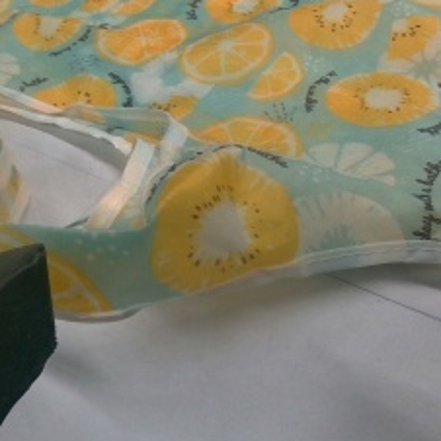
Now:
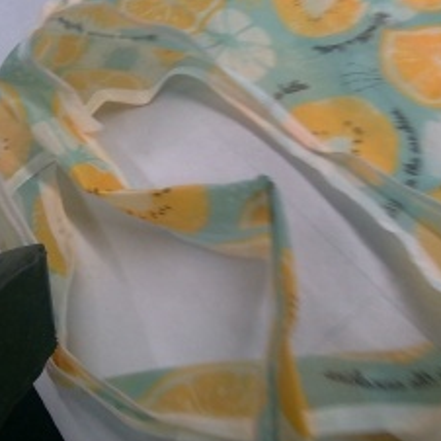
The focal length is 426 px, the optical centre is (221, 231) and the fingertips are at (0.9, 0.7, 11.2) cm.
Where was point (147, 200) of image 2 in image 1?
out of view
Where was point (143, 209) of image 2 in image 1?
out of view
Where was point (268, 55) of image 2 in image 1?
[14, 68]
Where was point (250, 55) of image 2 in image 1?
out of view
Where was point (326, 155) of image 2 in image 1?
[63, 114]
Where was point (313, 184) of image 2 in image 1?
[56, 135]
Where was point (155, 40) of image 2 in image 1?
out of view
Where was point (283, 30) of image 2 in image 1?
[26, 50]
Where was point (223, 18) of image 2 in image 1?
out of view
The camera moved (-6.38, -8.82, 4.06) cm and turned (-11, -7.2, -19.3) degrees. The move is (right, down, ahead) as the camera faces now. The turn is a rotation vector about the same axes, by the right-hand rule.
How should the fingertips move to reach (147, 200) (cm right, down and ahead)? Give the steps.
Match in image 1: out of view, so can't triangulate
Estimated depth ≈ 13.1 cm
Right of the camera = (x - centre x) * depth / focal length = (147 - 221) * 13.1 / 426 = -2.3 cm
Down from the camera = (y - centre y) * depth / focal length = (200 - 231) * 13.1 / 426 = -1.0 cm
From the fingertips = (right, down, depth) - fingertips = (-2.3, -1.0, 13.1) - (0.9, 0.7, 11.2) = (-3.2, -1.7, 1.9) cm
Between the fingers? no
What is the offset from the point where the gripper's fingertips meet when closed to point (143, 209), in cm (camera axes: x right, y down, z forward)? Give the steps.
Match in image 1: out of view, so can't triangulate
Estimated depth ≈ 13.4 cm
Right of the camera = (x - centre x) * depth / focal length = (143 - 221) * 13.4 / 426 = -2.5 cm
Down from the camera = (y - centre y) * depth / focal length = (209 - 231) * 13.4 / 426 = -0.7 cm
From the fingertips = (right, down, depth) - fingertips = (-2.5, -0.7, 13.4) - (0.9, 0.7, 11.2) = (-3.4, -1.4, 2.2) cm
Between the fingers? no
